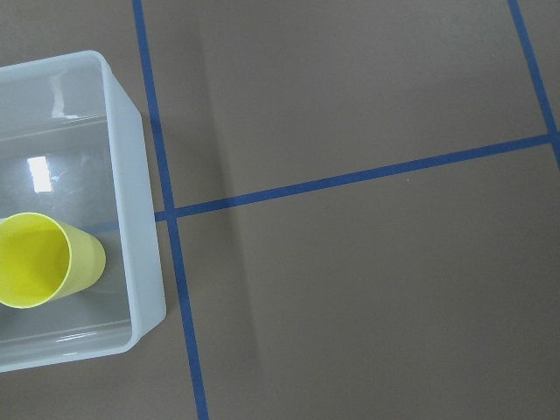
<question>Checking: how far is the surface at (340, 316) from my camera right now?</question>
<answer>39.0 cm.</answer>
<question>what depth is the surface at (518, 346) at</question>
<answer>38.2 cm.</answer>
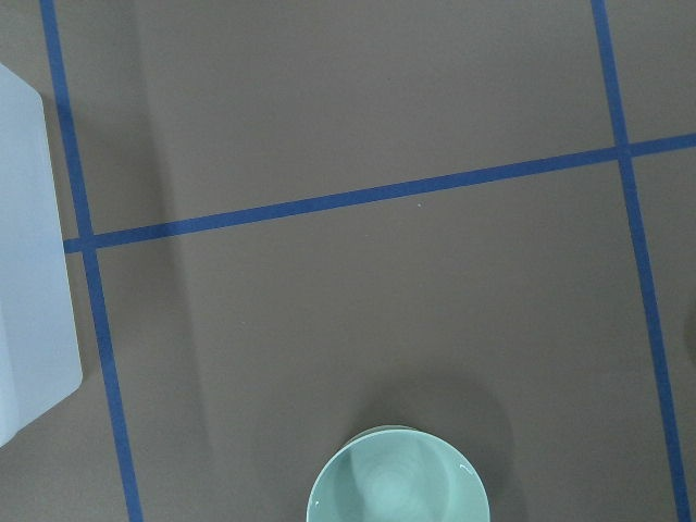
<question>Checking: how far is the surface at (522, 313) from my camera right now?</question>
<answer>36.9 cm.</answer>
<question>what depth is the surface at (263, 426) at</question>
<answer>36.5 cm.</answer>
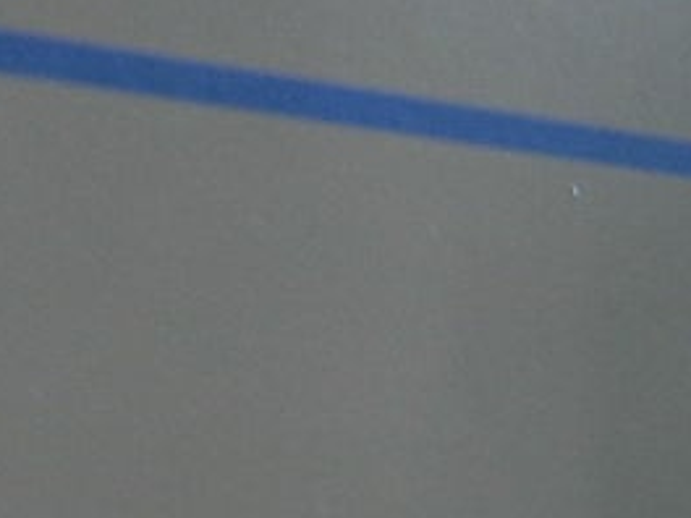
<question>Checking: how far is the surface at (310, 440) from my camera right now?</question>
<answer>29.9 cm.</answer>
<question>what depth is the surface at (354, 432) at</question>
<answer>30.4 cm.</answer>
